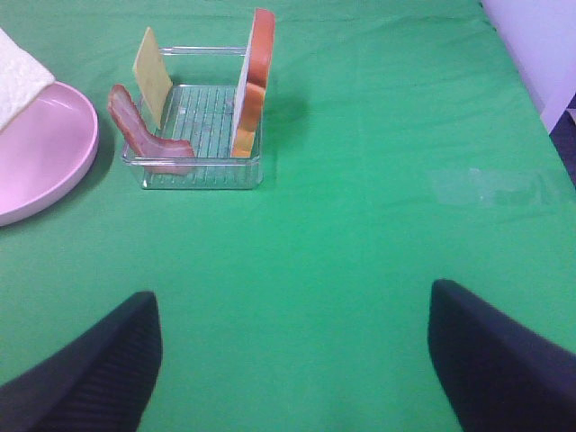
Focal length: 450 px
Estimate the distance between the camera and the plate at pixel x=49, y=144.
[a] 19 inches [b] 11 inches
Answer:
[a]
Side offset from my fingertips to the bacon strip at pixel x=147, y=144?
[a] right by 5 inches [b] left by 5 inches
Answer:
[b]
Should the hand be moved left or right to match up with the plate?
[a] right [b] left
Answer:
[b]
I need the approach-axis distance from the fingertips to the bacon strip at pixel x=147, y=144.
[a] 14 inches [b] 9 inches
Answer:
[a]
